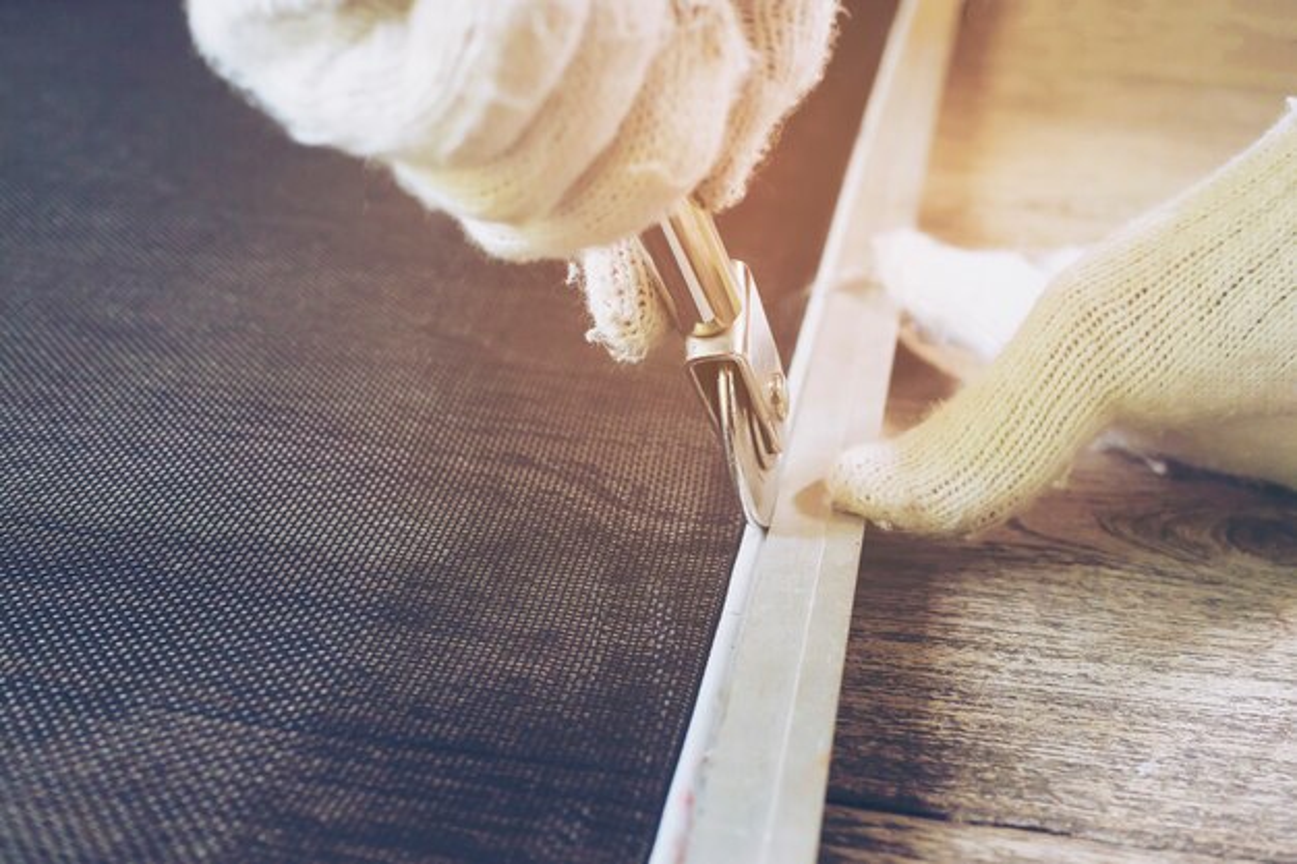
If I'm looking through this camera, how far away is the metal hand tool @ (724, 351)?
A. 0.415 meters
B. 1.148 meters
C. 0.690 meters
A. 0.415 meters
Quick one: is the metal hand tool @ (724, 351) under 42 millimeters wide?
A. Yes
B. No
A. Yes
